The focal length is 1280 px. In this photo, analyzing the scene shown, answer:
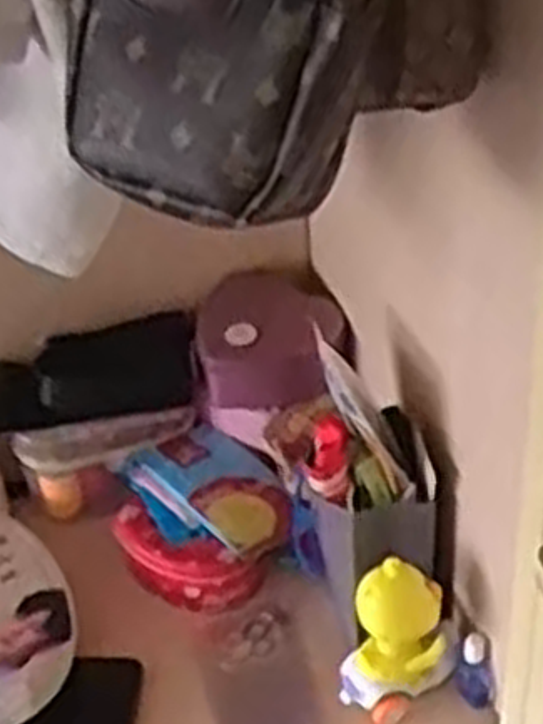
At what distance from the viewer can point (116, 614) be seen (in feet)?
3.127

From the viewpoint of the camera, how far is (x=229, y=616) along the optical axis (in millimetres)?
949

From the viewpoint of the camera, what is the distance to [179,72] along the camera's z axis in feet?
1.930

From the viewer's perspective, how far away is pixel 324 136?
58.1 cm

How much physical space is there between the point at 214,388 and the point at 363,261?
15.0cm

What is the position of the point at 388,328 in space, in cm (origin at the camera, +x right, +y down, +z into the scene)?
(8.5, -2.4, 93.0)

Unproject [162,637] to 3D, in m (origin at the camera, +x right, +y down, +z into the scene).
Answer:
(-0.080, 0.202, 0.936)

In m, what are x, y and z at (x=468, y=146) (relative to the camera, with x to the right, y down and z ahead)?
(0.108, -0.117, 0.712)

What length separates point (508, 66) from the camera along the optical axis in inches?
25.52

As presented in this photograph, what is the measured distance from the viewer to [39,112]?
0.714 meters

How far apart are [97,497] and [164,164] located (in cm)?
49.0

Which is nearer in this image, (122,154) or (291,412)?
(122,154)

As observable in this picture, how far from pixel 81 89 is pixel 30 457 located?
452 millimetres

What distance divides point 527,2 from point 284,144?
150 millimetres

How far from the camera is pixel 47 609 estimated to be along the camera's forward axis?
931mm

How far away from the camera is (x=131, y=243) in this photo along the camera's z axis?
5.240 feet

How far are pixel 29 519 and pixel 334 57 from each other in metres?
0.583

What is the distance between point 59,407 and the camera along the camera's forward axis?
100.2 centimetres

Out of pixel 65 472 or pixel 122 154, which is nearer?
pixel 122 154

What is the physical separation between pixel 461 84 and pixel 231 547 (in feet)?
1.340
